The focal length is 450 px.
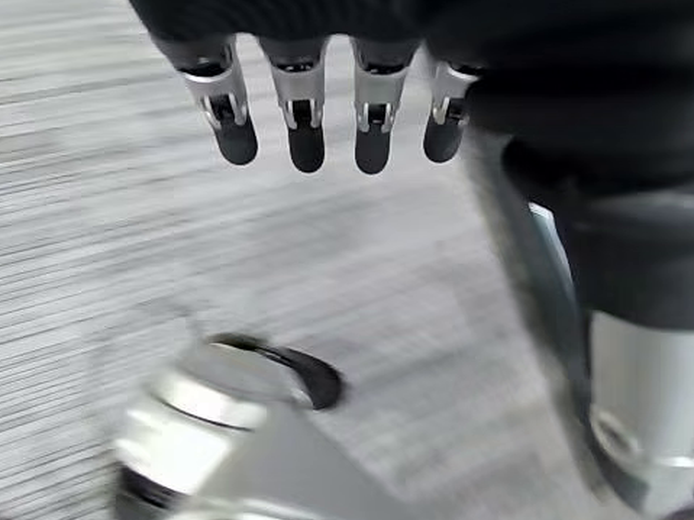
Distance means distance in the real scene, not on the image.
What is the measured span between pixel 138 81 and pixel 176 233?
8.70 inches

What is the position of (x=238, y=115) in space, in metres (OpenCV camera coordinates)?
(-0.037, -0.049, 0.157)

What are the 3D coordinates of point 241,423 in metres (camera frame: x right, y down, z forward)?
(-0.050, 0.078, 0.219)

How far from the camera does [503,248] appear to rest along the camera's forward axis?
73.0 cm

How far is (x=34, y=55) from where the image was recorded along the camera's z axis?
0.628m

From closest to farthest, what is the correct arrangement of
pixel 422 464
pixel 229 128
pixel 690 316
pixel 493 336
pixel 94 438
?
pixel 690 316, pixel 229 128, pixel 94 438, pixel 422 464, pixel 493 336

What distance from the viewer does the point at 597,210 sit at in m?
0.060

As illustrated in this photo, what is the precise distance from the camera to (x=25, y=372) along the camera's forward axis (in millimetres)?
559

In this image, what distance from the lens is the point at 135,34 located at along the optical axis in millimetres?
662

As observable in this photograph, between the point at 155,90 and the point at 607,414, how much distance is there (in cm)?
70.0

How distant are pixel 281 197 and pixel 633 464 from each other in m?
0.610

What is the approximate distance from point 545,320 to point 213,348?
617 mm

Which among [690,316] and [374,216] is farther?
[374,216]

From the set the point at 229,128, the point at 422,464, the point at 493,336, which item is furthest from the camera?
the point at 493,336

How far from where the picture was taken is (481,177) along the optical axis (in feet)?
2.443

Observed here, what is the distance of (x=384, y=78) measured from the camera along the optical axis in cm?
12.6

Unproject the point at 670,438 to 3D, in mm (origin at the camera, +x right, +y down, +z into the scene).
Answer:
(60, 33, 82)

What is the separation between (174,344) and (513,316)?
500 mm

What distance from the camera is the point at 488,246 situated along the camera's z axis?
725 millimetres

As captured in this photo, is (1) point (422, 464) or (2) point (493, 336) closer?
(1) point (422, 464)

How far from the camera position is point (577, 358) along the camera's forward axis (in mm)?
666

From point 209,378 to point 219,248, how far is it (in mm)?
418

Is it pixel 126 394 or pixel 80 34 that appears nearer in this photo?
pixel 126 394
